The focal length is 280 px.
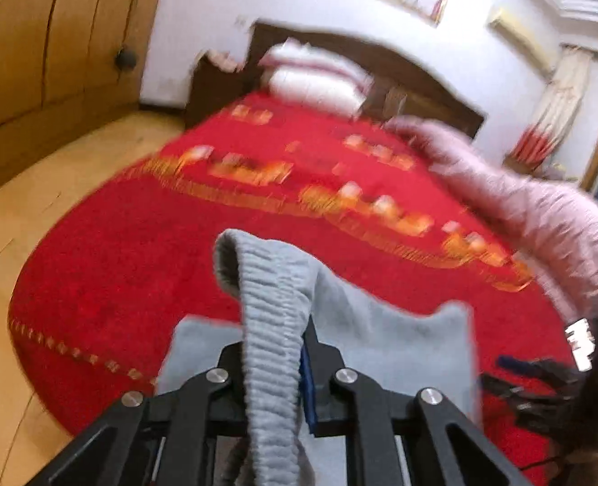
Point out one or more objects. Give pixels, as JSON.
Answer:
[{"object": "grey pants", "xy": [279, 304]}]

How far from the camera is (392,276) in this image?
13.75 inches

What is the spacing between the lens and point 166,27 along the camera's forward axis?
5.331 ft

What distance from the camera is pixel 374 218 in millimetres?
479

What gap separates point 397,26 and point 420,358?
7.957 feet

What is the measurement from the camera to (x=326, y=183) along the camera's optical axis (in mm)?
537

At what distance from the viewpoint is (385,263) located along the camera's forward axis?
369 millimetres

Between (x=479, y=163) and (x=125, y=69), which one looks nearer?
(x=479, y=163)

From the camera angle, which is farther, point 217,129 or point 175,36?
point 175,36

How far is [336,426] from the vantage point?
6.3 centimetres

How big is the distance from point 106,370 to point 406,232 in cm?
48.1

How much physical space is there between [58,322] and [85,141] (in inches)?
73.52

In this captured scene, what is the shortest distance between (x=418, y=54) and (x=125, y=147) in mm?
2321

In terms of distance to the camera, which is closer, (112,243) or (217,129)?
(112,243)

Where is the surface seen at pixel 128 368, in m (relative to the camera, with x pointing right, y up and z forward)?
(-0.126, -0.094, 0.163)

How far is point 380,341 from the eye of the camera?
0.623ft

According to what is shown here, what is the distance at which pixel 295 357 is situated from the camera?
0.289 feet

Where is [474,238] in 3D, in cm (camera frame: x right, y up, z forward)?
(45.1, 1.6, 60.8)
